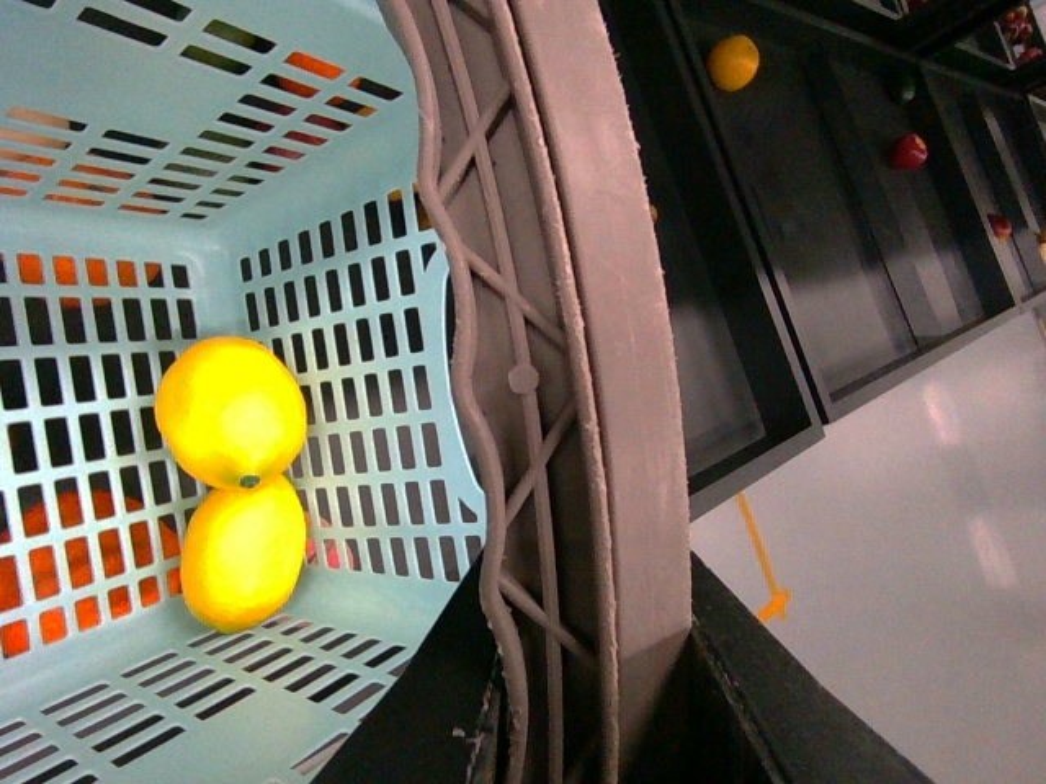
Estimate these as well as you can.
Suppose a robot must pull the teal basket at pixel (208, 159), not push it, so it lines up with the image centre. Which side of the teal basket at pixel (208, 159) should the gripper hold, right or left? right
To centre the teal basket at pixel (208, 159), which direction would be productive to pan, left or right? left
